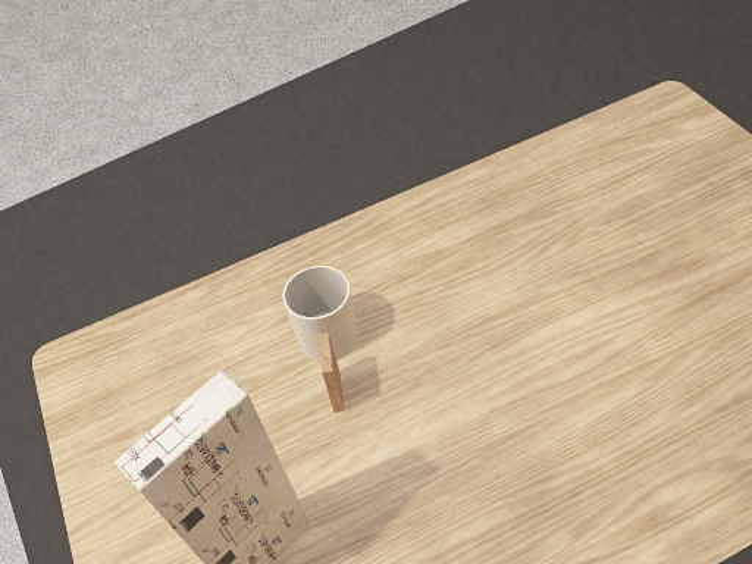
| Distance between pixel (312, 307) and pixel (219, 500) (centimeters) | 19.8 |
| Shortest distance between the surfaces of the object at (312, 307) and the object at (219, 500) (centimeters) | 10.1 |
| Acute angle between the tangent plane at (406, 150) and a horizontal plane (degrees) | 0 |
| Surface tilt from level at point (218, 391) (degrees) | 0 |
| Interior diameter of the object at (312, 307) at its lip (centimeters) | 4.1 |
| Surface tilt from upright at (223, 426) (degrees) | 1 |
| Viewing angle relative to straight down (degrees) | 39 |
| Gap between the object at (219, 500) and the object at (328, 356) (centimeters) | 6.5 |
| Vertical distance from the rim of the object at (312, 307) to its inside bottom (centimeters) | 4.9 |
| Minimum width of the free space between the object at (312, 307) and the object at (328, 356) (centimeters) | 1.0 |
